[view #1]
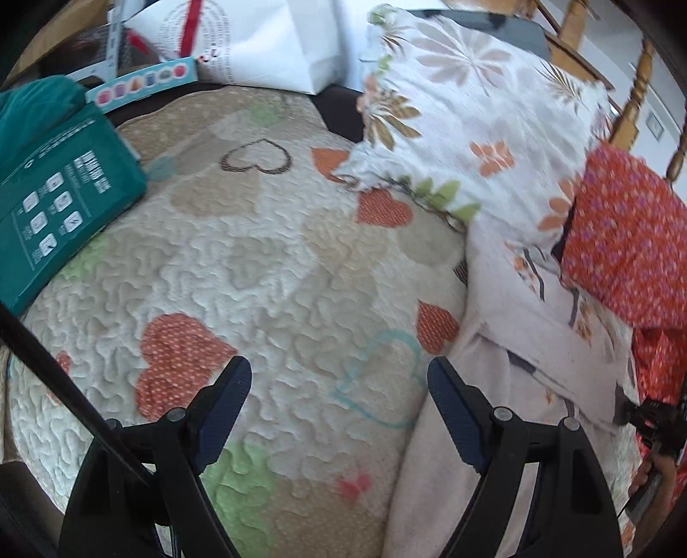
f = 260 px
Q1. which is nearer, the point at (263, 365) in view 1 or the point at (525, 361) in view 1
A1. Checking the point at (263, 365) in view 1 against the point at (525, 361) in view 1, the one with less depth is the point at (263, 365) in view 1.

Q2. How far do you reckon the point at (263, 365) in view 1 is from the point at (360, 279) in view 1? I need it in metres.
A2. The Euclidean distance from the point at (263, 365) in view 1 to the point at (360, 279) in view 1 measures 0.135 m.

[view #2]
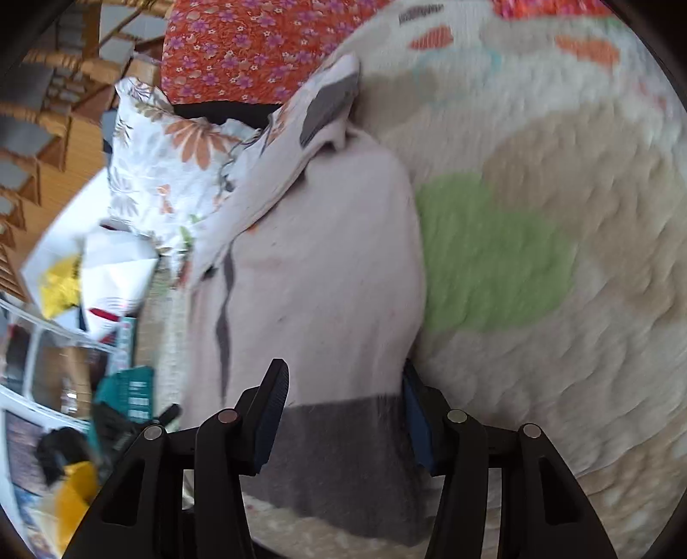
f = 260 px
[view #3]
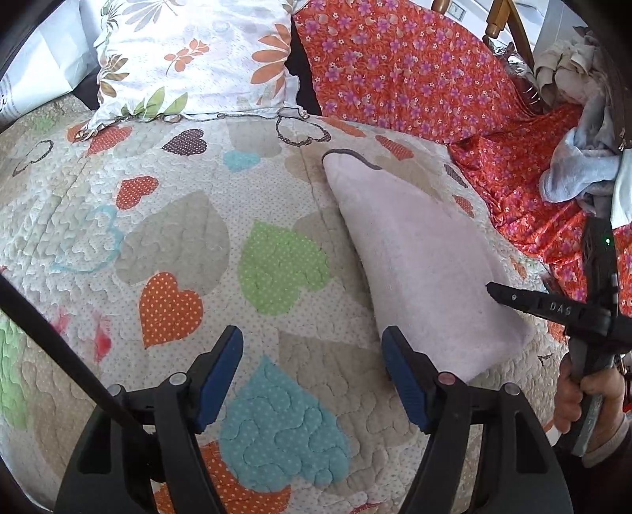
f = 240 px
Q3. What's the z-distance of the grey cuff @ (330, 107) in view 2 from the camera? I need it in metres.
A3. The z-distance from the camera to the grey cuff @ (330, 107) in view 2 is 0.217 m.

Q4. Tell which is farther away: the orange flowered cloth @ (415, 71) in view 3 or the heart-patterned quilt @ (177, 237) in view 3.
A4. Of the orange flowered cloth @ (415, 71) in view 3 and the heart-patterned quilt @ (177, 237) in view 3, the one sitting further away is the orange flowered cloth.

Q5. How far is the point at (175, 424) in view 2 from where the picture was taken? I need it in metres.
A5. The camera is separated from the point at (175, 424) in view 2 by 0.317 m.

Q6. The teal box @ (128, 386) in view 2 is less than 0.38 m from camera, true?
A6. no

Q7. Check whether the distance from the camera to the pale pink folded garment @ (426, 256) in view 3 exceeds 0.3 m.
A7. no

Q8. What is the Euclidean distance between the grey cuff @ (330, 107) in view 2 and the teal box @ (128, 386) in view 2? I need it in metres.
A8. The teal box @ (128, 386) in view 2 lies at a distance from the grey cuff @ (330, 107) in view 2 of about 0.905 m.

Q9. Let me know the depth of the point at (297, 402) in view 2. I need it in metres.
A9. Relative to the camera, the point at (297, 402) in view 2 sits at a depth of 0.158 m.

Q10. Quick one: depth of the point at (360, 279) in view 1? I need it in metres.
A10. The distance from the camera to the point at (360, 279) in view 1 comes out to 0.275 m.

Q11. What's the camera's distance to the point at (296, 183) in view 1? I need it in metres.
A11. The distance between the lens and the point at (296, 183) in view 1 is 0.336 m.

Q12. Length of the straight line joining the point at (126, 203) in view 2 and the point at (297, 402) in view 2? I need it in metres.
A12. The actual distance between the point at (126, 203) in view 2 and the point at (297, 402) in view 2 is close to 0.743 m.

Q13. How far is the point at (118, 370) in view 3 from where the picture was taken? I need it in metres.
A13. By my estimate, the point at (118, 370) in view 3 is 0.116 m from the camera.

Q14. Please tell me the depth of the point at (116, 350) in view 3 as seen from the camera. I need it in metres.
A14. The camera is separated from the point at (116, 350) in view 3 by 0.124 m.

